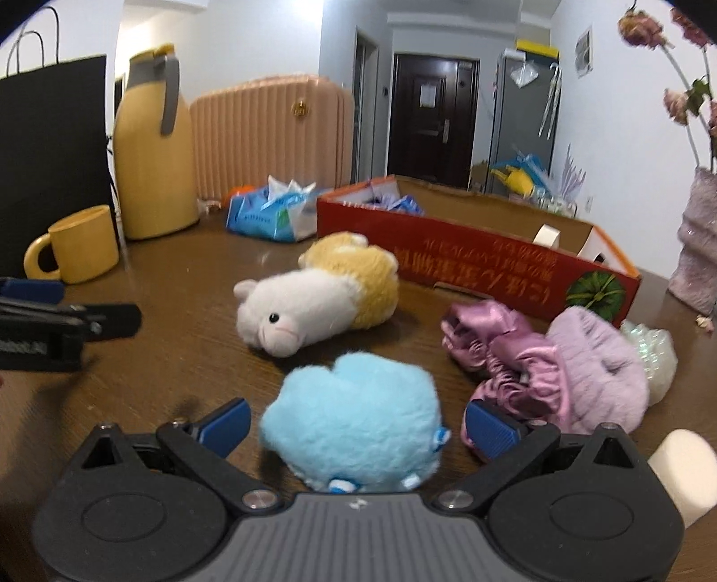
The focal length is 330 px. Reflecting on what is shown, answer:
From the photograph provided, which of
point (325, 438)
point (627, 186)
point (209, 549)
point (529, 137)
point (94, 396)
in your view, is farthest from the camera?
point (529, 137)

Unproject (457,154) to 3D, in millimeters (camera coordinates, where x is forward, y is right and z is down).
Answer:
(4045, 1346, -2329)

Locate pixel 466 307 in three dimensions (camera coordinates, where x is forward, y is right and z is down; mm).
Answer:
(202, 67, -10)

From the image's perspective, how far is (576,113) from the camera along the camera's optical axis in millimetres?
1582

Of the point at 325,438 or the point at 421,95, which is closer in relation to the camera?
the point at 325,438

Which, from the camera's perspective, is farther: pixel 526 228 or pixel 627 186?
pixel 627 186

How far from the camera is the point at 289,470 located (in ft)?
0.490

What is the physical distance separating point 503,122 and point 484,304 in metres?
2.929

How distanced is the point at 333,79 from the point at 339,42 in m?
0.423

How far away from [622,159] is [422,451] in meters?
1.637

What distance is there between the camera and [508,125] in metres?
2.282

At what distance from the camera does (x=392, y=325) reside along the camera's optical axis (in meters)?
0.262

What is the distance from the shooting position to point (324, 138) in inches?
18.34

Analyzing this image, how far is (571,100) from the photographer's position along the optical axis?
5.478ft

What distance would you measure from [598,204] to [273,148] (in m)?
1.604

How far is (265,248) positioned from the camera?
15.52 inches

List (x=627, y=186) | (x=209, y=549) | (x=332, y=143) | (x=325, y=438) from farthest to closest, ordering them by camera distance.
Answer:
(x=627, y=186) → (x=332, y=143) → (x=325, y=438) → (x=209, y=549)

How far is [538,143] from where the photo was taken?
2269 mm

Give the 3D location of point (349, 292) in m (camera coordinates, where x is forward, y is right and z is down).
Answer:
(0.214, -0.007, -0.020)

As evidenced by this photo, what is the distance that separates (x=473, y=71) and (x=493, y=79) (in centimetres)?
28.7

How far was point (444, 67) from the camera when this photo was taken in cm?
341.5

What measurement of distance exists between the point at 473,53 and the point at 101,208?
4798 mm

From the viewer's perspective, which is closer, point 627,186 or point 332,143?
point 332,143
